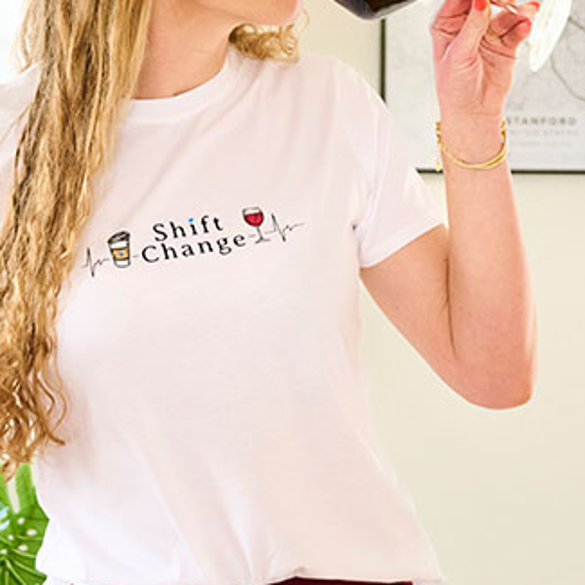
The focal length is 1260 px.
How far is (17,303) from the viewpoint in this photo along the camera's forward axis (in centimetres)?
123

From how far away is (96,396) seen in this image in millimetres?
1232

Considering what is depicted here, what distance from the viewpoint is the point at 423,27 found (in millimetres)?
2401

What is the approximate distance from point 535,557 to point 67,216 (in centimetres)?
162

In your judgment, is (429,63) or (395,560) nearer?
(395,560)

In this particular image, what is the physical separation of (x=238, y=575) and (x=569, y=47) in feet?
5.05

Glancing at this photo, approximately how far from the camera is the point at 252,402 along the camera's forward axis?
4.04 ft

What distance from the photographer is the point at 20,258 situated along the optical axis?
124 centimetres

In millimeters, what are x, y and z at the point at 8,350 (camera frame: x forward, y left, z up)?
(1235, 281, -57)

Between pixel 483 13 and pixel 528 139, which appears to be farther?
pixel 528 139

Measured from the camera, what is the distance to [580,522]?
2568 millimetres

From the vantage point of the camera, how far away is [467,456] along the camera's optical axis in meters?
2.54

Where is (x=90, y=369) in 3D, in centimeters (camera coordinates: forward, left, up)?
(123, 20, -8)

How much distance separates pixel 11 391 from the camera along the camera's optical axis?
49.1 inches

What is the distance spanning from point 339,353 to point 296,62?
34 centimetres

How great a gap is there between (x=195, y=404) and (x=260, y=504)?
4.5 inches

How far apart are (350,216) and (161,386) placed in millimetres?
258

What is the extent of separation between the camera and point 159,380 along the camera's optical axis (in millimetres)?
1219

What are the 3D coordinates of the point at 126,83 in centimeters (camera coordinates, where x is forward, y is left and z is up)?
(131, 17, 22)

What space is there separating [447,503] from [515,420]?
0.69 feet

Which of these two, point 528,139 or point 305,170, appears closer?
point 305,170
